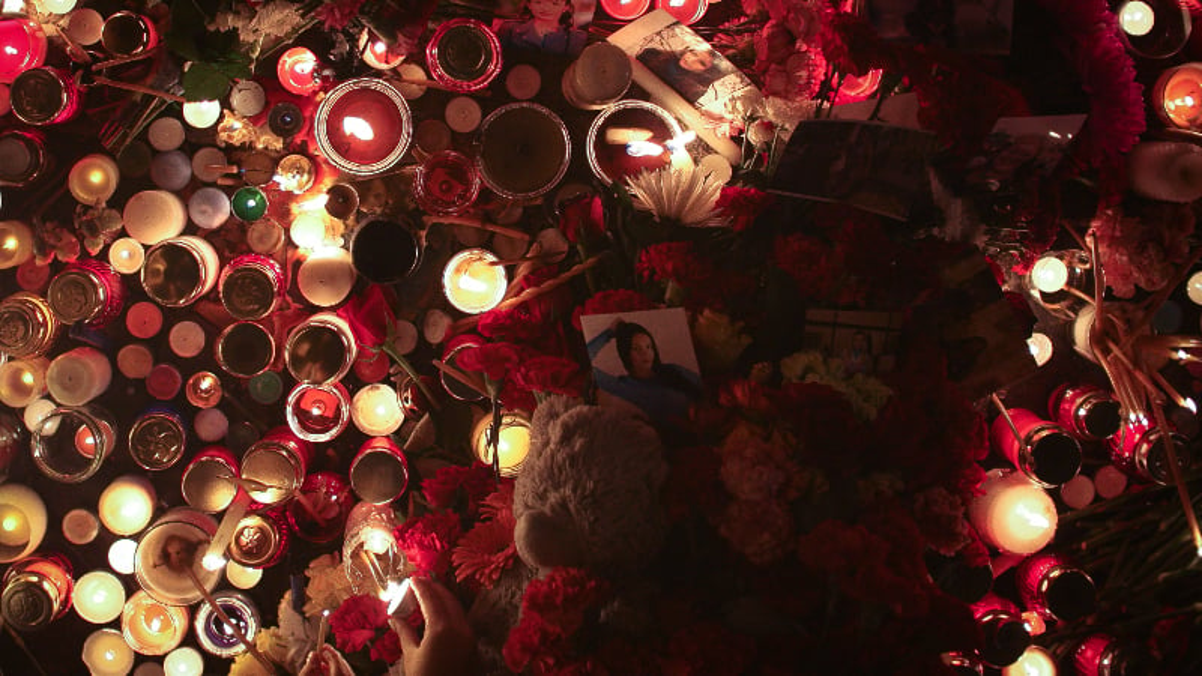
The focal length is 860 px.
what depth is the small glass jar seen at (72, 442) at Answer: 961 mm
Give your best guess for how wide the glass candle holder seen at (364, 126) is. Answer: 104 mm
Is the lit candle seen at (1013, 513)'s width under 38 mm? Yes or no? Answer: no
distance from the glass candle holder seen at (364, 126) to the small glass jar seen at (72, 442)? Answer: 481 mm
